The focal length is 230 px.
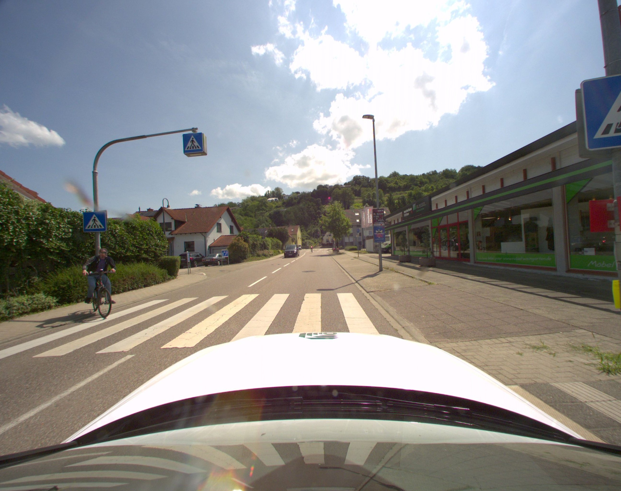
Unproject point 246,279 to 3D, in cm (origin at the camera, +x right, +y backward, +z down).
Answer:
(-329, -1113, 169)

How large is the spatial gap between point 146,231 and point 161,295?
199 inches

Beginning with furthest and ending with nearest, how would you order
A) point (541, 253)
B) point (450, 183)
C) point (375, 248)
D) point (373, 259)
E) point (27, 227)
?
point (375, 248), point (373, 259), point (450, 183), point (541, 253), point (27, 227)

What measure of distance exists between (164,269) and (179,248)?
2068cm

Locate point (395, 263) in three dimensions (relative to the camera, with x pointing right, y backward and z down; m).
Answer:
(5.30, -15.32, 1.25)

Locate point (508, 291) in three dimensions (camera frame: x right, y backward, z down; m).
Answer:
(4.96, -5.94, 1.19)

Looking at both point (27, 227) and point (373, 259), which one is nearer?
point (27, 227)

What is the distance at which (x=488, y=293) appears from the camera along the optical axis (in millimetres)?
5866

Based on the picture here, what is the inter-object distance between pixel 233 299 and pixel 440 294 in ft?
19.1

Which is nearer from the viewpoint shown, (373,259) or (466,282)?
(466,282)

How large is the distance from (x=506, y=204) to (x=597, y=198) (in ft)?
9.01

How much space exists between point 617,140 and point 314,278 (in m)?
9.29

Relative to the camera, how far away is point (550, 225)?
2311 cm

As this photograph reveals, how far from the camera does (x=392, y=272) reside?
11215 millimetres

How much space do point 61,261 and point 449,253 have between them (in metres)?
21.3

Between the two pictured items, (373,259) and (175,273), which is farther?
(373,259)

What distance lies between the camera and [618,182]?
630 cm

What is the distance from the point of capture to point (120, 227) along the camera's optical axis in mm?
10377

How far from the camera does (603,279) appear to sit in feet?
21.9

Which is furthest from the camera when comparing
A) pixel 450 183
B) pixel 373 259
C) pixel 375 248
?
pixel 375 248

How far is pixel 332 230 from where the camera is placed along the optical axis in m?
36.8

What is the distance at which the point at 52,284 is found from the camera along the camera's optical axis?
23.6 feet

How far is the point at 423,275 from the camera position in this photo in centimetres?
911
